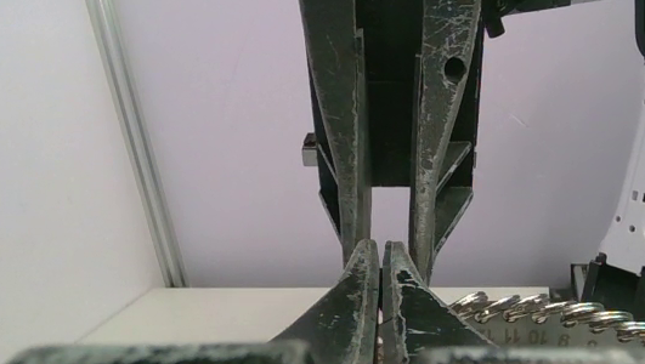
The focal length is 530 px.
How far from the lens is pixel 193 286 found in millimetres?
1045

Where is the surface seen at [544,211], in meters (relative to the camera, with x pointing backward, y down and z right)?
(-0.763, 0.045, 0.340)

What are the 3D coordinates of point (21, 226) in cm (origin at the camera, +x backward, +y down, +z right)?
(-78.8, 6.3, -41.8)

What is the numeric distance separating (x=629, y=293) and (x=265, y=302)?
0.578 m

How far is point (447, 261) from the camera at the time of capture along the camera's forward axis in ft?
2.768

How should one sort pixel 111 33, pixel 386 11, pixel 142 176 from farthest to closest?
pixel 142 176 → pixel 111 33 → pixel 386 11

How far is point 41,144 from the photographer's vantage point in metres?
0.823

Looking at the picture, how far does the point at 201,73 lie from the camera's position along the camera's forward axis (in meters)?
0.913

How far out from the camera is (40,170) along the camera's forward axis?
818mm

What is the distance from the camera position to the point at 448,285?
33.69 inches

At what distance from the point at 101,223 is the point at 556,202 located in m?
0.735

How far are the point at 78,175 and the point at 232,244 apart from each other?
0.904ft

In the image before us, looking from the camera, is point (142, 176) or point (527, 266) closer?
point (527, 266)

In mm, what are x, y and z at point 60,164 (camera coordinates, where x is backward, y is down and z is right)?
(-849, -26, -394)

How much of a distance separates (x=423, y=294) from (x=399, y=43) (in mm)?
126

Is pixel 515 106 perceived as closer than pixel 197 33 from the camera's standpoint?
Yes

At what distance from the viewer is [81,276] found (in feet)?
2.870

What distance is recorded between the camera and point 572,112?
71.1 cm

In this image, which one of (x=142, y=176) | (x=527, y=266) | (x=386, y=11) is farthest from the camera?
(x=142, y=176)

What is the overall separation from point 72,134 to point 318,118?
0.765 metres

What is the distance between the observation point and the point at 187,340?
795mm

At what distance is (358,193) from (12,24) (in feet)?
2.589

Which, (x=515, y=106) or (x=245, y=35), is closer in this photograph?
(x=515, y=106)
